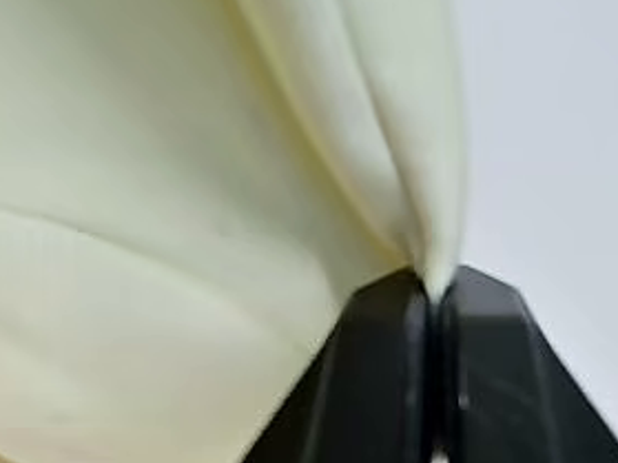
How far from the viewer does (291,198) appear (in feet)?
0.325

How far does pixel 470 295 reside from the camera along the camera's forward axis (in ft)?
0.237

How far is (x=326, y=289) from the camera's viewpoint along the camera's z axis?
100 millimetres

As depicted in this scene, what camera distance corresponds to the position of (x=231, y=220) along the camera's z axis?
105 mm

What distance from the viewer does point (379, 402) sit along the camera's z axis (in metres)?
0.067

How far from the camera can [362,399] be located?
0.222ft

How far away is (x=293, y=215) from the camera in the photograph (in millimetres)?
99

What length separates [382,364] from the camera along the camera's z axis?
7.0 cm

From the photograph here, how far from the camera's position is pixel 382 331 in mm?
72
